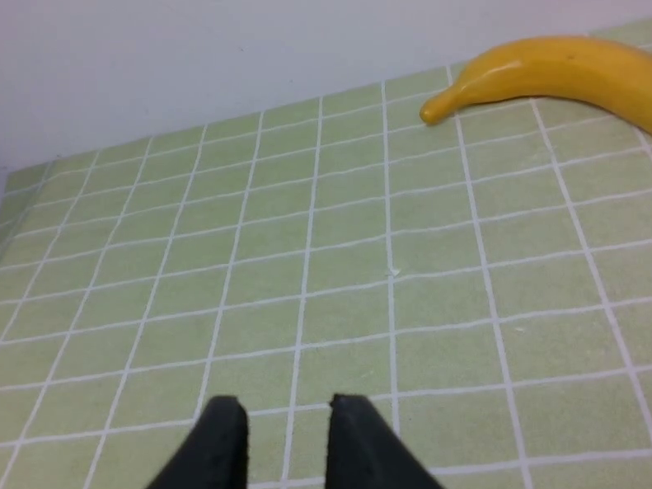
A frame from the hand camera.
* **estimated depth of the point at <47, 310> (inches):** 17
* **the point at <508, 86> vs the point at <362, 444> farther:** point at <508, 86>
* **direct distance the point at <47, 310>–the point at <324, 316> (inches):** 7
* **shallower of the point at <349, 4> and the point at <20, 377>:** point at <20, 377>
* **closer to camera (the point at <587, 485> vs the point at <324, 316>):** point at <587, 485>
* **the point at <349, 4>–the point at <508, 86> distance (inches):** 5
